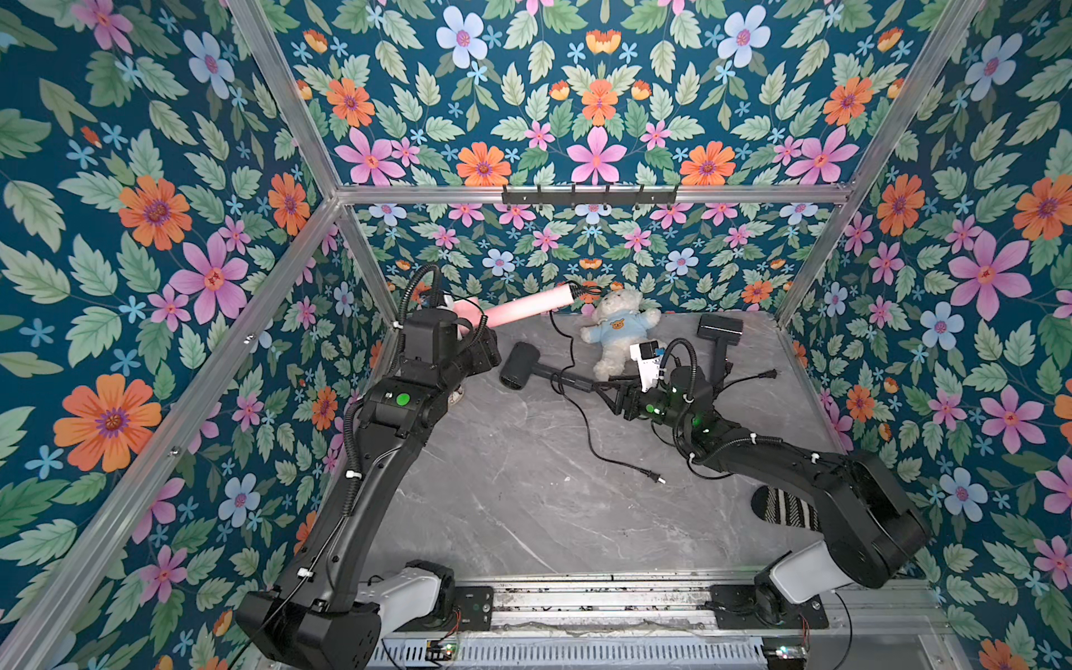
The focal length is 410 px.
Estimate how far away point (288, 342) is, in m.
0.828
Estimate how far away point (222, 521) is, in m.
0.678
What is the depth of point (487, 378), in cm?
108.4
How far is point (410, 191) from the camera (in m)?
0.951
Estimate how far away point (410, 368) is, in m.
0.518
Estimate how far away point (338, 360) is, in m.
1.014
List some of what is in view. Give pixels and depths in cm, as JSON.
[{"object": "black boxy hair dryer", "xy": [725, 330], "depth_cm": 112.2}, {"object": "black hook rail", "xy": [573, 197], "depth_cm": 94.2}]
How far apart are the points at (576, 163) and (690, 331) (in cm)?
57.4
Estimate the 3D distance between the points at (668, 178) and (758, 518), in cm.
77.1
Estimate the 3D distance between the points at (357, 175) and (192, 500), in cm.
70.5
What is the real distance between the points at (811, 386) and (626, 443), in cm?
56.5
